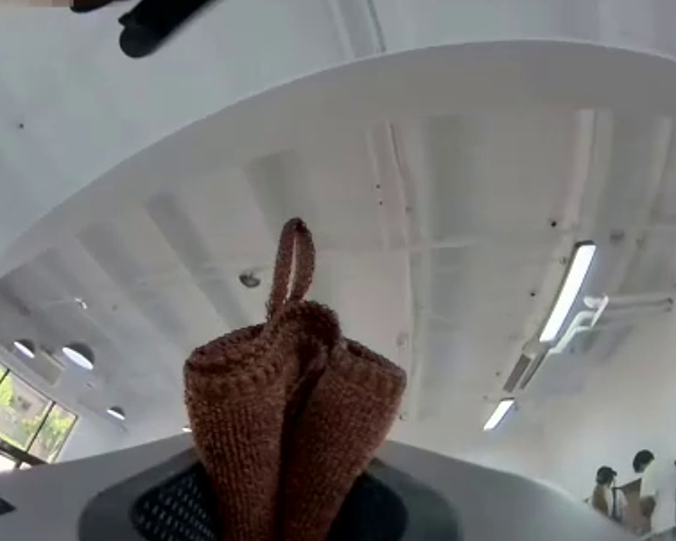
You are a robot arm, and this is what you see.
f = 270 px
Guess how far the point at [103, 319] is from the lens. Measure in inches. It's about 167 inches away.
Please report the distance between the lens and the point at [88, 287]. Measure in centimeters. It's roughly 361 centimeters from the lens.
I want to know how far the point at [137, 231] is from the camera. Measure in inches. Approximately 115 inches.
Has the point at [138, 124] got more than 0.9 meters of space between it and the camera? yes
